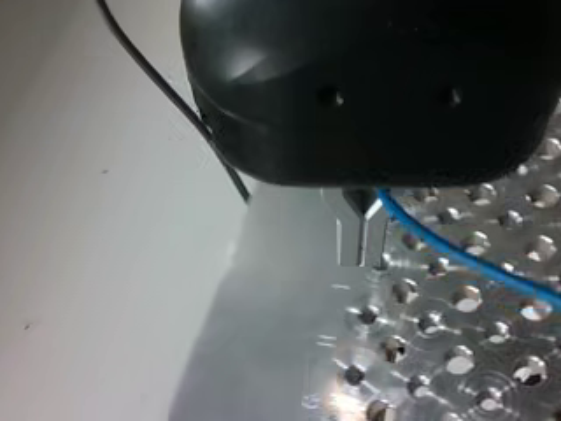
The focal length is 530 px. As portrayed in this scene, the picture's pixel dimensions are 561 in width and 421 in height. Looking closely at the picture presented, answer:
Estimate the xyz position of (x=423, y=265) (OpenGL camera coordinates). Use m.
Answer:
(0.049, -0.019, -0.179)

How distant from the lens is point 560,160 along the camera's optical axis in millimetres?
181

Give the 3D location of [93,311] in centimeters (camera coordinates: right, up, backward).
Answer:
(-12.6, -6.9, -37.2)

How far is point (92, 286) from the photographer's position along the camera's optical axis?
0.386 meters

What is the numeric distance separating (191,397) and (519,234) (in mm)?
125

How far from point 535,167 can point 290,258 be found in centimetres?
9.4

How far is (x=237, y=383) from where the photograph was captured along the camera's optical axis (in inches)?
7.19

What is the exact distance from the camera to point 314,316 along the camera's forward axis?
185mm

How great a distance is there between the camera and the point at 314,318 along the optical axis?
184 mm

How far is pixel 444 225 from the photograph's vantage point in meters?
0.184

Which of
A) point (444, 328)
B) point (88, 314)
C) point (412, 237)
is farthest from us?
point (88, 314)

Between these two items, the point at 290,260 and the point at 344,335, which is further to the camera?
the point at 290,260

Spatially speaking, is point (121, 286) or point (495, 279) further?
point (121, 286)

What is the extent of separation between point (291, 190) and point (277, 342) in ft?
0.213

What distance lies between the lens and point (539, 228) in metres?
0.171

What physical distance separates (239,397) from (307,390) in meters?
0.025

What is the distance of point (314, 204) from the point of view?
21.1 cm
